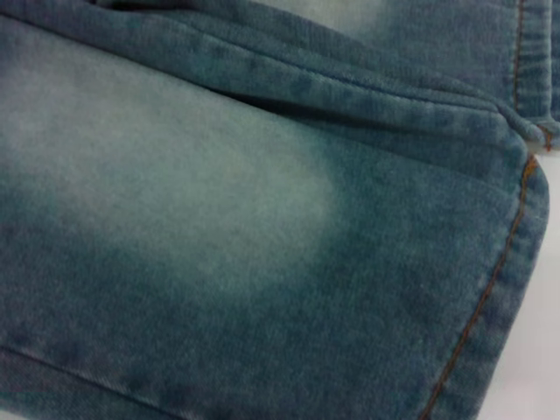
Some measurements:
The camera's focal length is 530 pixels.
the depth at the spot at pixel (x=18, y=286)? (in cm)
about 21.0 cm
For the log: distance between the spot at pixel (x=165, y=43) and the orange-stitched hem at pixel (x=490, y=280)? (in cm)
about 17.0 cm
Which of the spot at pixel (x=483, y=59) or the spot at pixel (x=538, y=214) is the shorter distance from the camera?
the spot at pixel (x=538, y=214)
please estimate depth for the orange-stitched hem at pixel (x=490, y=280)
(in cm)
about 21.7 cm
Given the spot at pixel (x=417, y=379) and the spot at pixel (x=165, y=43), return the one closer to the camera.
the spot at pixel (x=417, y=379)
For the log: distance between the spot at pixel (x=409, y=295) and the spot at pixel (x=538, y=214)? (in cm)
about 6.8 cm
Is the spot at pixel (x=38, y=384) in excess of 10 cm from the lens? (yes/no)
yes
Distance of the spot at pixel (x=483, y=59) relative to the spot at pixel (x=18, y=286)? (in cm)
about 23.3 cm
